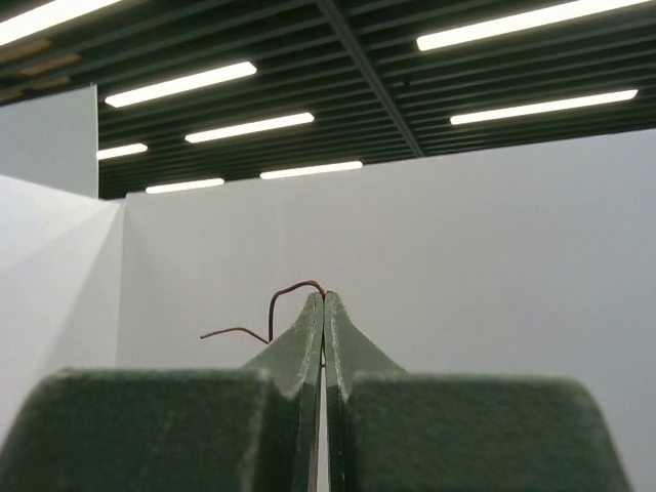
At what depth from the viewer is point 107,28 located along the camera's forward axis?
2134mm

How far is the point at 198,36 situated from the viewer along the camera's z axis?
2.183m

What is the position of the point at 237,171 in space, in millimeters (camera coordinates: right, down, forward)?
(-846, -732, 3741)

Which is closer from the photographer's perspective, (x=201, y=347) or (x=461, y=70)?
(x=201, y=347)

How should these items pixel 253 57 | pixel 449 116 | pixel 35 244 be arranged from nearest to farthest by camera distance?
pixel 35 244
pixel 253 57
pixel 449 116

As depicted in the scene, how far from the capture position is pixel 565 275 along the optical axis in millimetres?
551

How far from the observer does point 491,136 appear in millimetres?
3300

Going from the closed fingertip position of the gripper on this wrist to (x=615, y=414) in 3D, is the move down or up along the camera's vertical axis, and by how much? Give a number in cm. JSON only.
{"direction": "down", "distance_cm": 19.0}

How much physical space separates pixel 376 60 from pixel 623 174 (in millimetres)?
2095

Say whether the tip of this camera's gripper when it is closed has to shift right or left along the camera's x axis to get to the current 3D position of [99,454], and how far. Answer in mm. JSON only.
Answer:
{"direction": "left", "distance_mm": 16}

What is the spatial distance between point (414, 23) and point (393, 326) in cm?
208.8

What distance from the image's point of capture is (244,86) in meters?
2.654

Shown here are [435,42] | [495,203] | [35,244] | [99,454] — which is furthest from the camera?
[435,42]

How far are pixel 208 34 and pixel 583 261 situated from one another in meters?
2.292

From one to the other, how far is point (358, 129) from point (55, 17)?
6.629 feet

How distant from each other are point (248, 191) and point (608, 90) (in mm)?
2945

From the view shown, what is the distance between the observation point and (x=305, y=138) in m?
3.369

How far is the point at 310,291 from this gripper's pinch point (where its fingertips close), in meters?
0.557

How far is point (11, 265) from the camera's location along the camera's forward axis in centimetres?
65.9

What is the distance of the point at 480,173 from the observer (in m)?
0.616

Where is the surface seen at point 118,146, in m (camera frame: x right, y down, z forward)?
(-1.812, -0.901, 3.448)

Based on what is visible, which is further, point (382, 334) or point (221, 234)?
point (221, 234)

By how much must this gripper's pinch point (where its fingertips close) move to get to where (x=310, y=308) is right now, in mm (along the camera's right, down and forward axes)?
(-4, -1, -24)

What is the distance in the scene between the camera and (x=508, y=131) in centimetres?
321.6

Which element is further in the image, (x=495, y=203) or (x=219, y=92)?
(x=219, y=92)

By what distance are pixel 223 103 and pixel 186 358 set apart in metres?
2.495

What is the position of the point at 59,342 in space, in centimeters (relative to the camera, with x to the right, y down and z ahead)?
(-49.0, 16.9, 72.8)
